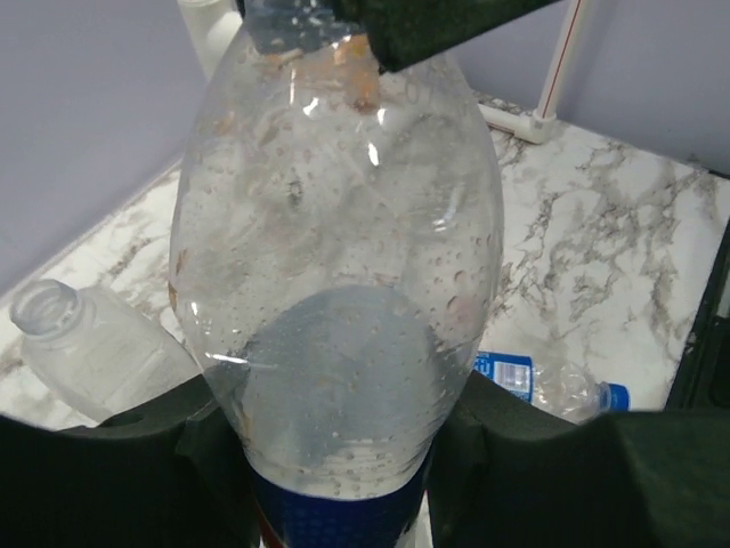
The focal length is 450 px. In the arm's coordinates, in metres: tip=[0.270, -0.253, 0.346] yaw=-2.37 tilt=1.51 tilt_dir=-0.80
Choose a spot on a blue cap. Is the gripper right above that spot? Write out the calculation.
Blue cap: pixel (619, 400)
Going straight down, the gripper lands at: (382, 508)
Gap right in the picture ≈ 0.227 m
Gap up in the picture ≈ 0.082 m
Picture right, in the arm's axes = (cos(yaw), sin(yaw)) = (cos(-2.37), sin(-2.37)) = (-0.717, -0.697)
Picture up, in the arm's axes = (-sin(yaw), cos(yaw)) = (0.697, -0.717)
Move = gap right * picture right + gap up * picture up = 0.227 * (-0.717, -0.697) + 0.082 * (0.697, -0.717) = (-0.106, -0.217) m
New position = tip + move = (0.270, -0.253) + (-0.106, -0.217) = (0.164, -0.470) m
Distance to move = sqrt((-0.106)^2 + (-0.217)^2) = 0.242 m
Lined up (within 0.02 m)? 0.242 >= 0.02, so no
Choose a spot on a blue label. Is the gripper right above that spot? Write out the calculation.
Blue label: pixel (508, 370)
Going straight down, the gripper lands at: (382, 508)
Gap right in the picture ≈ 0.123 m
Gap up in the picture ≈ 0.106 m
Picture right, in the arm's axes = (cos(yaw), sin(yaw)) = (cos(-2.37), sin(-2.37)) = (-0.717, -0.697)
Picture up, in the arm's axes = (-sin(yaw), cos(yaw)) = (0.697, -0.717)
Move = gap right * picture right + gap up * picture up = 0.123 * (-0.717, -0.697) + 0.106 * (0.697, -0.717) = (-0.014, -0.162) m
New position = tip + move = (0.270, -0.253) + (-0.014, -0.162) = (0.256, -0.415) m
Distance to move = sqrt((-0.014)^2 + (-0.162)^2) = 0.163 m
Lined up (within 0.02 m)? 0.163 >= 0.02, so no
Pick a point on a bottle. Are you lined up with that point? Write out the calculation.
Bottle: pixel (105, 359)
Going straight down, the gripper lands at: (382, 508)
Gap right in the picture ≈ -0.188 m
Gap up in the picture ≈ 0.067 m
Picture right, in the arm's axes = (cos(yaw), sin(yaw)) = (cos(-2.37), sin(-2.37)) = (-0.717, -0.697)
Picture up, in the arm's axes = (-sin(yaw), cos(yaw)) = (0.697, -0.717)
Move = gap right * picture right + gap up * picture up = -0.188 * (-0.717, -0.697) + 0.067 * (0.697, -0.717) = (0.181, 0.083) m
New position = tip + move = (0.270, -0.253) + (0.181, 0.083) = (0.451, -0.170) m
Distance to move = sqrt(0.181^2 + 0.083^2) = 0.199 m
Lined up (within 0.02 m)? 0.199 >= 0.02, so no
